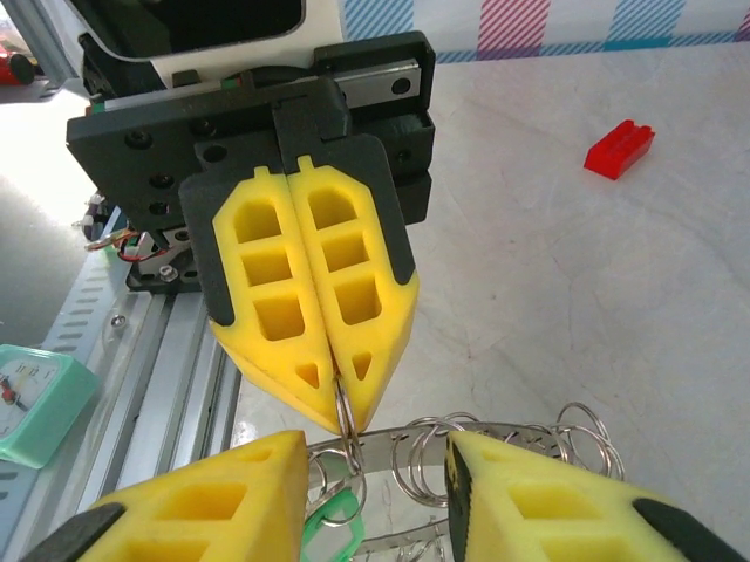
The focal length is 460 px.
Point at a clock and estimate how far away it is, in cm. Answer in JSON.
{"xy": [48, 386], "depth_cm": 26.7}
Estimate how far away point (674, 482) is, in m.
0.243
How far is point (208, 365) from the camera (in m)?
0.310
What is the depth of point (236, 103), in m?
0.120
